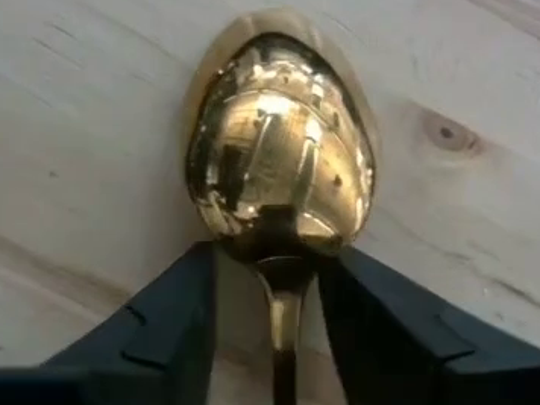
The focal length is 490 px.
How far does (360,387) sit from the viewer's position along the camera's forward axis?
0.086 meters

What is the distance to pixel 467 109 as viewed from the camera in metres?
0.127

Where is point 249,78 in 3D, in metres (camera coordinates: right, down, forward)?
(-0.004, -0.025, 0.100)

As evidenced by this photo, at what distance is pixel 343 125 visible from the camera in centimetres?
10.0

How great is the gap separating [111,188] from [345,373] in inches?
2.48

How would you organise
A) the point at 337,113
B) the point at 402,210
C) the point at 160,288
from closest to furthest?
the point at 160,288 → the point at 337,113 → the point at 402,210

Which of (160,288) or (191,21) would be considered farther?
(191,21)

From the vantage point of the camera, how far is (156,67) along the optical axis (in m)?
0.115

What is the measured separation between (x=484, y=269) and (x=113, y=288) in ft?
0.285

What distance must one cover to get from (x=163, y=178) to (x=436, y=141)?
2.64 inches

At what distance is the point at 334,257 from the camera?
98 millimetres

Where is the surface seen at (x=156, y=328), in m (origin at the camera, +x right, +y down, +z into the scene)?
(-0.015, 0.017, 0.067)

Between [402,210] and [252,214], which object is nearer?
[252,214]

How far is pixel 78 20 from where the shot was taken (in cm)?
11.4

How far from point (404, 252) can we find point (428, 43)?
0.176ft

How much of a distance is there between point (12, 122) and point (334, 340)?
0.279 ft

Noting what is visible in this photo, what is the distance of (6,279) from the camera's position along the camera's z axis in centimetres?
10.4

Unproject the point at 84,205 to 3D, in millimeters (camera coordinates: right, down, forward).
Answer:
(-42, 1, 109)

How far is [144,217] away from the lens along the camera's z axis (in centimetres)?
11.1

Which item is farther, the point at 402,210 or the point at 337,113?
the point at 402,210

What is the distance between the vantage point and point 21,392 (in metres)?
0.034

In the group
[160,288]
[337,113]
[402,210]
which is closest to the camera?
[160,288]

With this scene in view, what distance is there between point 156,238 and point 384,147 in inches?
2.30
